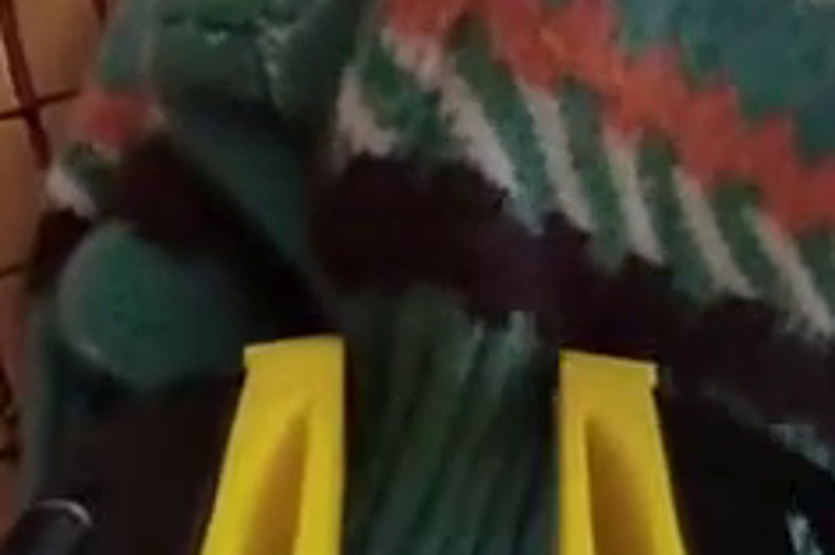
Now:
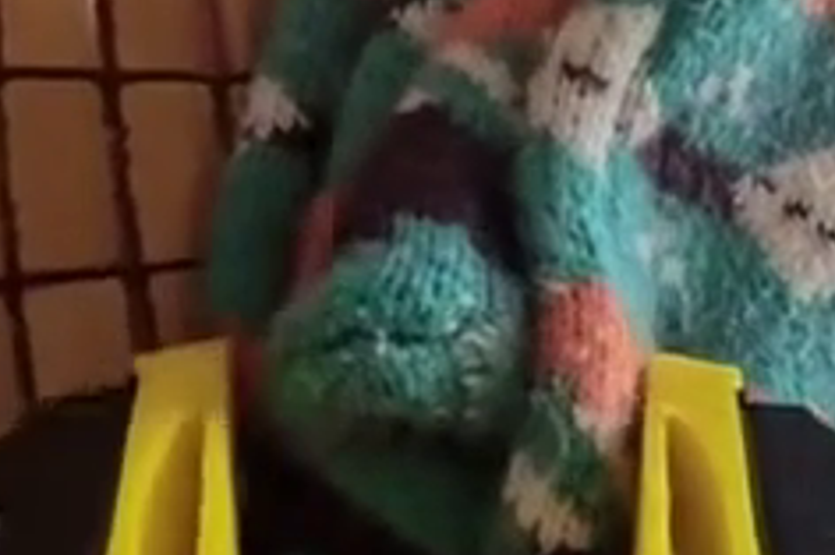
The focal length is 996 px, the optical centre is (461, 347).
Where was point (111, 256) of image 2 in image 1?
out of view
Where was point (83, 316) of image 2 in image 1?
out of view
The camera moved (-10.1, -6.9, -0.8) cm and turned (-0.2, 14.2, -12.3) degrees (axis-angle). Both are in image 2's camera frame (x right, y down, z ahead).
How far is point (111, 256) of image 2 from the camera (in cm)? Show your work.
Match in image 1: out of view, so can't triangulate
Depth by eye ≈ 19.2 cm
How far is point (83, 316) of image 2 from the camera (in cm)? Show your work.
Match in image 1: out of view, so can't triangulate
Depth by eye ≈ 18.5 cm
